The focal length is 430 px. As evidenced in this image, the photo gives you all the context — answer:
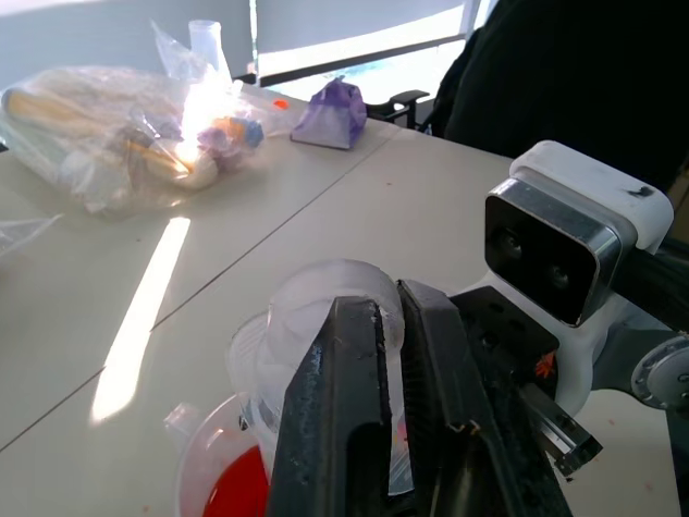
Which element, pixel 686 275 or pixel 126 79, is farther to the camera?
pixel 126 79

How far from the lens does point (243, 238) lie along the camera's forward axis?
46.1 centimetres

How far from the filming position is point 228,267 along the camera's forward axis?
16.69 inches

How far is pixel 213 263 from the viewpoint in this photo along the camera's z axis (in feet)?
1.39

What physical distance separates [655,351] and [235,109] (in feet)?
1.70

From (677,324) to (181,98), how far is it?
0.56 metres

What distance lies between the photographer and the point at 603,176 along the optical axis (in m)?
0.13

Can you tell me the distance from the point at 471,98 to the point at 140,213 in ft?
1.90

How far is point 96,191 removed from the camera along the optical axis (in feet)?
1.43

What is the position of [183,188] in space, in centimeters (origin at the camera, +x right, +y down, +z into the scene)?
(-18.8, -8.2, 50.1)

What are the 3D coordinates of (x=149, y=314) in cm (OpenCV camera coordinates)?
(-16.7, 4.8, 36.7)

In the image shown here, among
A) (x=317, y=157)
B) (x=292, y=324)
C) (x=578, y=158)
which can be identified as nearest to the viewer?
(x=292, y=324)

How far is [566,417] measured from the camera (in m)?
0.14

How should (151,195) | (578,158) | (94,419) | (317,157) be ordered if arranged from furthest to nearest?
(317,157) > (151,195) > (94,419) > (578,158)

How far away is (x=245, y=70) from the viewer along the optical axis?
106.9 centimetres

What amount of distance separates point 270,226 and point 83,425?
0.867 feet

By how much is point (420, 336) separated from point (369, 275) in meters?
0.03

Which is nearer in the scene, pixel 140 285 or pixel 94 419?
pixel 94 419

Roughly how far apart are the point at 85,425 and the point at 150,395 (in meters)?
0.04

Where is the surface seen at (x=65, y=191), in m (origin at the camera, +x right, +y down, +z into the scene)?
(-0.290, -0.070, 0.443)

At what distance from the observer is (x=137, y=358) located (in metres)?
0.33

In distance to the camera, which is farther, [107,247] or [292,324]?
[107,247]

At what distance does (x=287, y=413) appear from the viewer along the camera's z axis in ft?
0.21
